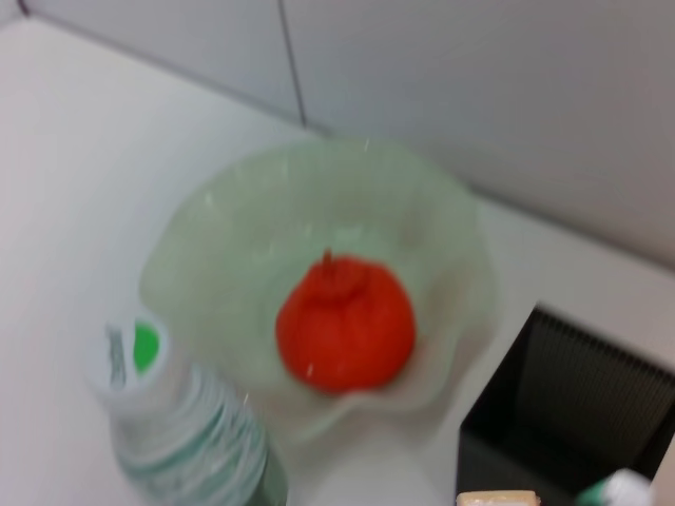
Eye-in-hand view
How wide should I open the fingers to get around the orange near column 344, row 326 in mm? Roughly is fine. Spell it out.
Answer: Eighty-one millimetres
Is it the bottle near column 179, row 442 or the orange near column 344, row 326 that's closer to the camera?
Answer: The bottle
What depth would a depth sensor at the camera report for the pale green fruit plate near column 443, row 221 in mm? Roughly is fine. Spell it out.
Answer: Four hundred nineteen millimetres
